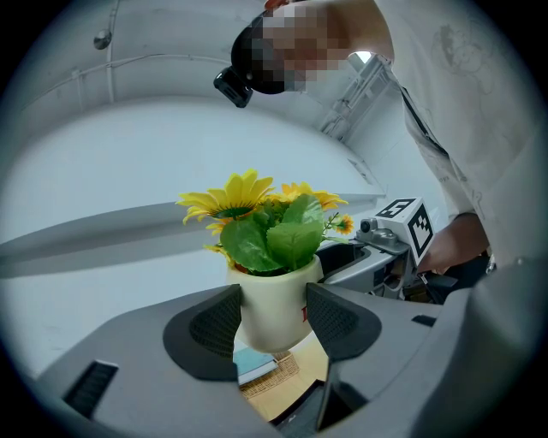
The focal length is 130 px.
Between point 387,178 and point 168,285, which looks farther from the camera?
point 387,178

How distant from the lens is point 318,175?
94.2 centimetres

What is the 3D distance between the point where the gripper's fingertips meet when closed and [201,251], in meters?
0.49

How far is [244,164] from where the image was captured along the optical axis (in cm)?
65.3

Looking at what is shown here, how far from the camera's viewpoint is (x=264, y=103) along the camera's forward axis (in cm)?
130.2

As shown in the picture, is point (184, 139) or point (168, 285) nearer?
point (168, 285)

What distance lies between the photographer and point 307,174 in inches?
34.82

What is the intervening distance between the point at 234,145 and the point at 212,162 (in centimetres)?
23.7

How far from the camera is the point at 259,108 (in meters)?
1.37

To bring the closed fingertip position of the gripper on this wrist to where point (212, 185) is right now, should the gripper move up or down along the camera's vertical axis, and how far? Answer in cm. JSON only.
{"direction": "up", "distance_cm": 19.8}

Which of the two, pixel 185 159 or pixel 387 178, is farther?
pixel 387 178

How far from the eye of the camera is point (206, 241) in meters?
0.52

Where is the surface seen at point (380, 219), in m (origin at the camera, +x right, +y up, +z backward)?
(0.143, 0.000, -0.144)

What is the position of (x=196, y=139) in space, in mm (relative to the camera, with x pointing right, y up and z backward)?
(-444, 465, -615)

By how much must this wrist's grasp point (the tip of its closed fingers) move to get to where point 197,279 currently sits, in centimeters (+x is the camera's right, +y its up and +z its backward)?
(-29.8, -17.5, -31.9)

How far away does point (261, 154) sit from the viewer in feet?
2.54

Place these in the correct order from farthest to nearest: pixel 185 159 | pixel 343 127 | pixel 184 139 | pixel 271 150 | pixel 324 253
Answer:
pixel 343 127 > pixel 271 150 > pixel 184 139 > pixel 185 159 > pixel 324 253

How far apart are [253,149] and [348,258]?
826 mm

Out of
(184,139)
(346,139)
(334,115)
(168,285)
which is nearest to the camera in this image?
(168,285)

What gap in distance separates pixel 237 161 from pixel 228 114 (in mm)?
763

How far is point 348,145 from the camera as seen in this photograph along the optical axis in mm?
2156

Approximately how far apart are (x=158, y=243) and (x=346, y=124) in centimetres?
288.8

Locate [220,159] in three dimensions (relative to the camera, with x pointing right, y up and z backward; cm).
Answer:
(-26.9, 30.9, -60.0)

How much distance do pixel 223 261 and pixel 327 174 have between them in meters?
1.02

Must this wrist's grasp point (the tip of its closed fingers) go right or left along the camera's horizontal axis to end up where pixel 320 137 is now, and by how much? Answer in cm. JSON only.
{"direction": "right", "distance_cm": 69.2}

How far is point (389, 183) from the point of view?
174.9 centimetres

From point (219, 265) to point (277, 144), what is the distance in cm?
95.4
